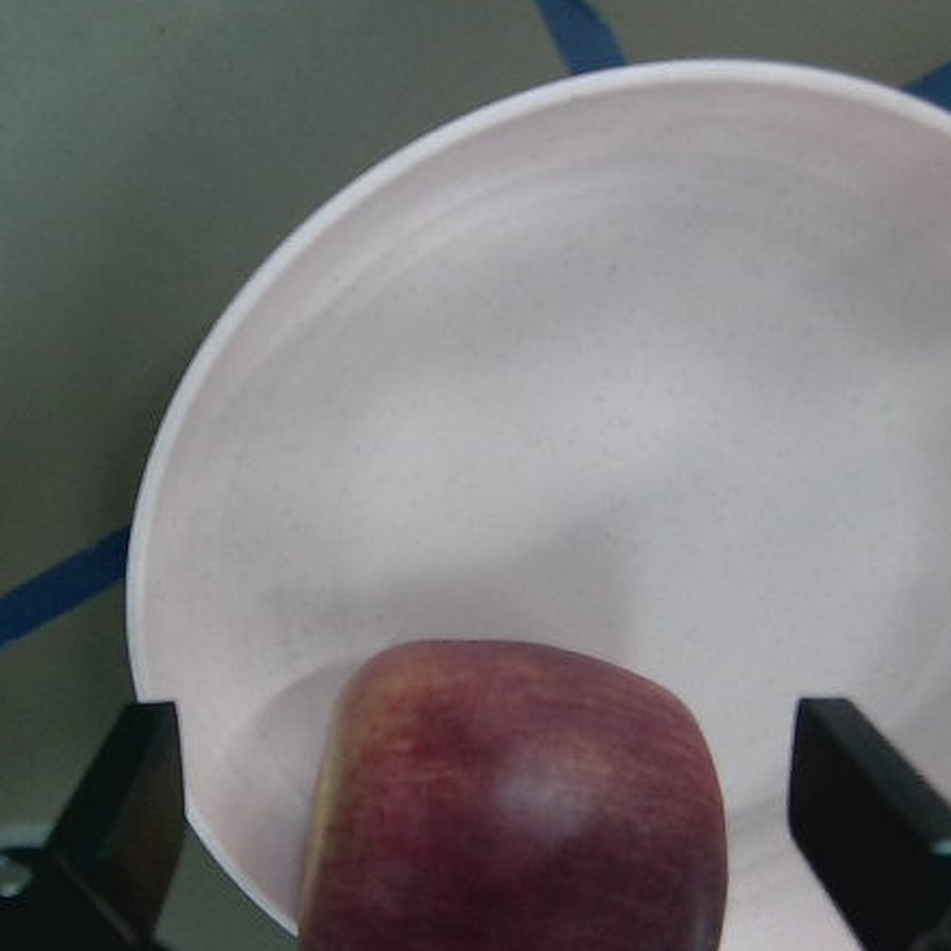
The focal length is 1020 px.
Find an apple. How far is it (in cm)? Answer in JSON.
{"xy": [517, 852], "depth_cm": 15.0}
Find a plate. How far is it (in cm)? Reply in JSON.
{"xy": [678, 372], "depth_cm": 19.6}
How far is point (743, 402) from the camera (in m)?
0.199
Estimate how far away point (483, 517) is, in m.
0.204
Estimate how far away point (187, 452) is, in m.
0.177
